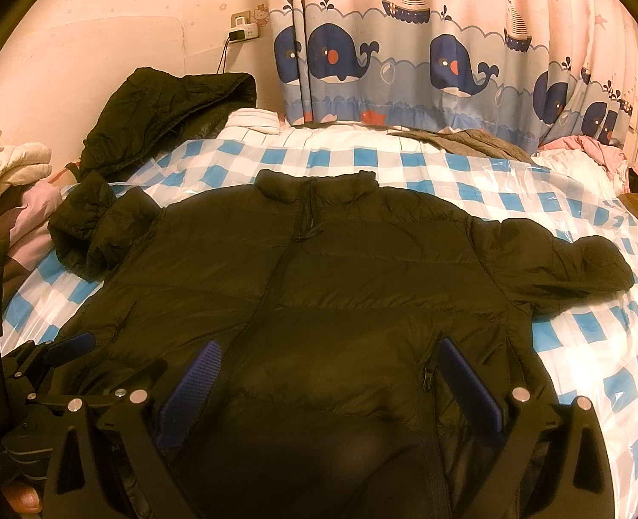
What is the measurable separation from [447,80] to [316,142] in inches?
20.44

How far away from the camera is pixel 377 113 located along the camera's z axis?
0.810m

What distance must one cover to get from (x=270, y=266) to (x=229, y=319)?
7.9cm

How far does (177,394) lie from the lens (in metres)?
0.069

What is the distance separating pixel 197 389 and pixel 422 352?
17.7 cm

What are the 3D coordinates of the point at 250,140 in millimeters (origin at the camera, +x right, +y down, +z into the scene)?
(-180, -309, 625)

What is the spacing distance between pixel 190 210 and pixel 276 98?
29.90 inches

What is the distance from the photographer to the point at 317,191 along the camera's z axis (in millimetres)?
441

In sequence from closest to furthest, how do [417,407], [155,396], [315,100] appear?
1. [155,396]
2. [417,407]
3. [315,100]

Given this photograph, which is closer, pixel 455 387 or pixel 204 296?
pixel 455 387

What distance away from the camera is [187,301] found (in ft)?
0.802

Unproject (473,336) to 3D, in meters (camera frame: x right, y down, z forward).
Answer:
(0.140, 0.069, 0.203)

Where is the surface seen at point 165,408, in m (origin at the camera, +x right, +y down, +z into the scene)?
(-0.048, 0.045, 0.061)

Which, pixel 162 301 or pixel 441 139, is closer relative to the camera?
pixel 162 301

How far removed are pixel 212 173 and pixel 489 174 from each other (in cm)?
63.2

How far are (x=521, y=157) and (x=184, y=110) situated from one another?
3.090 ft

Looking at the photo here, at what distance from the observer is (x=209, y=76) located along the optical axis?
638 millimetres

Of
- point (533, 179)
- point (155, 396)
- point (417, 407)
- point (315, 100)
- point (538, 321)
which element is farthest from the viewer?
point (315, 100)

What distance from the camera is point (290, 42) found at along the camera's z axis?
63.7 cm

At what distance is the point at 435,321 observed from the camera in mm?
220

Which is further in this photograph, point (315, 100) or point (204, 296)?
point (315, 100)

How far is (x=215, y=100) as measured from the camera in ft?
2.098

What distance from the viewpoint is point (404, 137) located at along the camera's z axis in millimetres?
631
